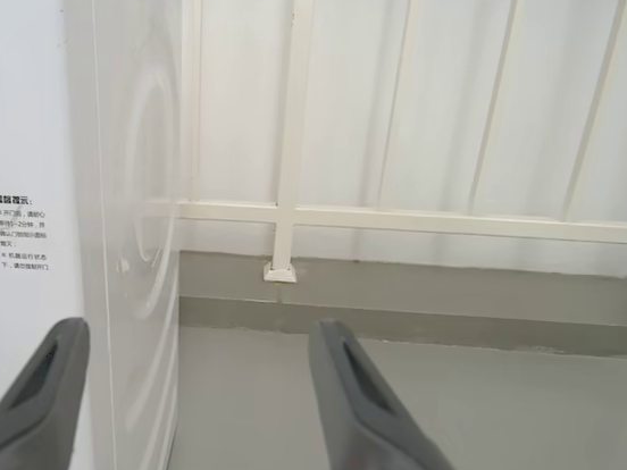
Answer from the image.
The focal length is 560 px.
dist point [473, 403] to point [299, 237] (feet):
2.0
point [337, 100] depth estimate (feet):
4.6
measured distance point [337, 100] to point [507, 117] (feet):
1.2
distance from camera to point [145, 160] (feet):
1.7
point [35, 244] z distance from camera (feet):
1.0
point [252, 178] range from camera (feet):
4.6
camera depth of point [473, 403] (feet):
3.7
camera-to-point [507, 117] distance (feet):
4.7
